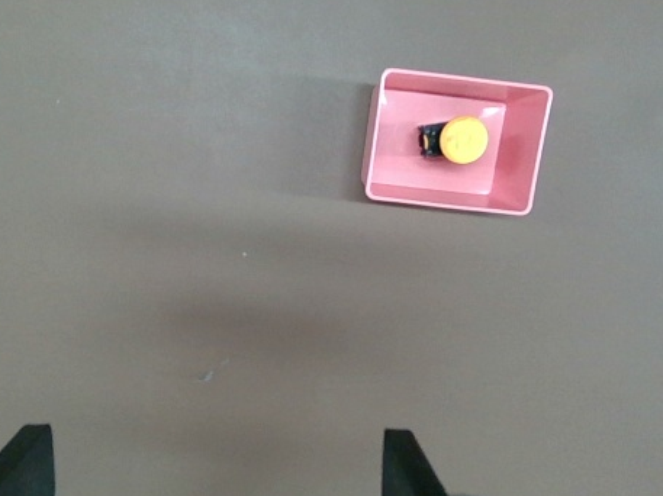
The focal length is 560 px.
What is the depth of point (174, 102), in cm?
52.9
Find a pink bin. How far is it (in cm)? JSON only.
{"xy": [496, 184], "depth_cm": 53.6}
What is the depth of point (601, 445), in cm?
59.5
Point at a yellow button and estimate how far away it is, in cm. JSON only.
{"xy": [464, 135], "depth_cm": 45.7}
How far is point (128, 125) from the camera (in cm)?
53.3
